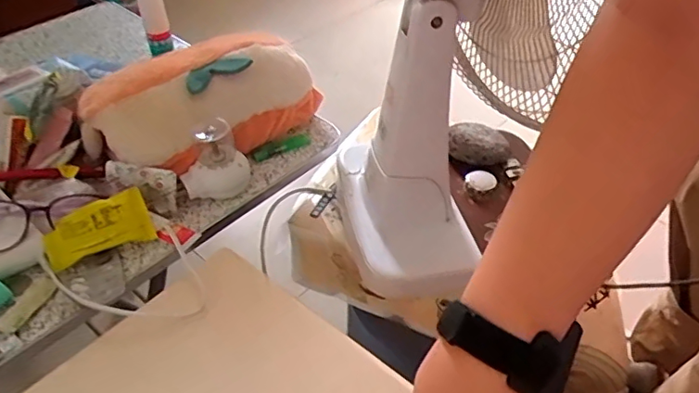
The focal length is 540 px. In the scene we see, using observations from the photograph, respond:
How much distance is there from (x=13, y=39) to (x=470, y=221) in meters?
0.758

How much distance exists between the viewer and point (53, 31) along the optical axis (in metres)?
0.857

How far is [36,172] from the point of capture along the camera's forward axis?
593 millimetres

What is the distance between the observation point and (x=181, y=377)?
490 mm

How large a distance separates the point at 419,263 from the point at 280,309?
0.556 feet

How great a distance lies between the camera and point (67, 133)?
62.2 centimetres

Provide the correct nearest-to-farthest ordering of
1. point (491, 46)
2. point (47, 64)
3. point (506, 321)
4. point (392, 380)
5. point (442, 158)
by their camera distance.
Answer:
point (506, 321), point (392, 380), point (491, 46), point (442, 158), point (47, 64)

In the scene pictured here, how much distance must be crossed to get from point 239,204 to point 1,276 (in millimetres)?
240

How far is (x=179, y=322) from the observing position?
1.664 feet

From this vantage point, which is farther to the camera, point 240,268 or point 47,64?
point 47,64

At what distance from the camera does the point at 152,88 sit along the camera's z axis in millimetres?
592

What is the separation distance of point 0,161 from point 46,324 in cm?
21.4

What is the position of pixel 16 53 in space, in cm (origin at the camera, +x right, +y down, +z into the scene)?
(-51.7, -22.2, 83.9)

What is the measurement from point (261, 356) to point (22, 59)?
0.651 meters

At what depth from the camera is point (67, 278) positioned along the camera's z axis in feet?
1.742

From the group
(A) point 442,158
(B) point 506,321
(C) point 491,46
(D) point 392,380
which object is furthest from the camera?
(A) point 442,158

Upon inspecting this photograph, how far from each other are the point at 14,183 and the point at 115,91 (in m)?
0.149

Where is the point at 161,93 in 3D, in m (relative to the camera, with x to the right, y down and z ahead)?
(-0.205, -0.113, 0.591)

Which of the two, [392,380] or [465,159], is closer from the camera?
[392,380]

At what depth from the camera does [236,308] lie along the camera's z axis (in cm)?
53.4

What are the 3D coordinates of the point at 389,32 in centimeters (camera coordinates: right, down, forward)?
(15.9, -64.6, 213.5)

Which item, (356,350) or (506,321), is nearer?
(506,321)

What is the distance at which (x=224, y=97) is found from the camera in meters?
0.628
